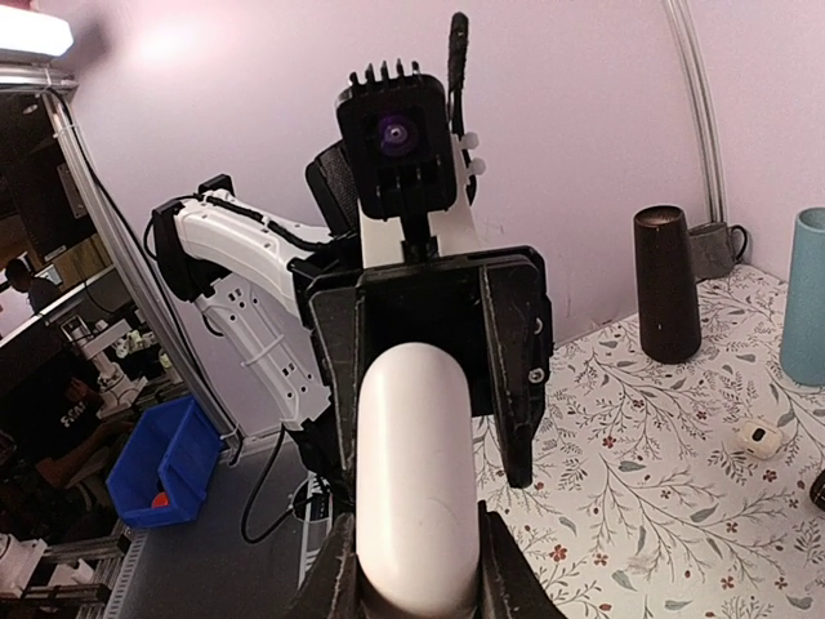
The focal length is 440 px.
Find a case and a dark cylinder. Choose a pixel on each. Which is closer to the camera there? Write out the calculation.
Case: at (415, 476), depth ~ 7.4 cm
Dark cylinder: at (667, 285), depth ~ 51.2 cm
Compare the depths: 7.4 < 51.2
Closer to the camera: case
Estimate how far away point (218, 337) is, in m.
0.700
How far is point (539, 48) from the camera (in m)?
0.582
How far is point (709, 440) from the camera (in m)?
0.422
